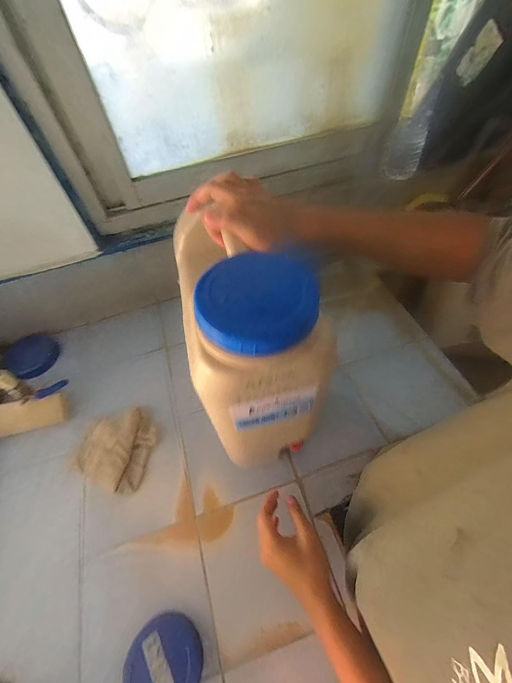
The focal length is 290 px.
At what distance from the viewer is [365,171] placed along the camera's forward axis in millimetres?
809

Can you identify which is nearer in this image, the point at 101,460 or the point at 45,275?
the point at 101,460

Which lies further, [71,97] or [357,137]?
[357,137]

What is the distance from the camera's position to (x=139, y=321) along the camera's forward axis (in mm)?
823

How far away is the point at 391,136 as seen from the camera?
2.368 feet

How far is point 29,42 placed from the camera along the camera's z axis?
0.468 metres

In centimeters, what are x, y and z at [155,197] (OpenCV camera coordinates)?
(-23.7, -34.2, 69.6)

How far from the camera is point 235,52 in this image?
55.6 cm

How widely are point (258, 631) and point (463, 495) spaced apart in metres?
0.406

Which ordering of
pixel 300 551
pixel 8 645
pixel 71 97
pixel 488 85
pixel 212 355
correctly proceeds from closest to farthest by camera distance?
pixel 212 355, pixel 300 551, pixel 8 645, pixel 71 97, pixel 488 85

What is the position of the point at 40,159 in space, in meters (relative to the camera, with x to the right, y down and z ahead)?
(-0.388, -0.327, 0.529)

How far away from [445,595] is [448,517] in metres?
0.056

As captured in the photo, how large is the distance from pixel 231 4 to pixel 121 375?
753 millimetres

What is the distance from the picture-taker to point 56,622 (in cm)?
46.7

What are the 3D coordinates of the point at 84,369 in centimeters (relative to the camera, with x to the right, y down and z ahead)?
(-42.1, 6.9, 72.0)

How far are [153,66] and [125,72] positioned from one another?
1.99 inches

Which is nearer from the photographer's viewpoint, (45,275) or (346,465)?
(346,465)

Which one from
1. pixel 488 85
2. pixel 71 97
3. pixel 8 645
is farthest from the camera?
pixel 488 85

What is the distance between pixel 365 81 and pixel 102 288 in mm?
975

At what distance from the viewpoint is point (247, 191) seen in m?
0.353

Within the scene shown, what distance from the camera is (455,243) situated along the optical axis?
1.122 feet

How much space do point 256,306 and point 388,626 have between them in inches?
13.40

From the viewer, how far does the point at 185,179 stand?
27.19 inches
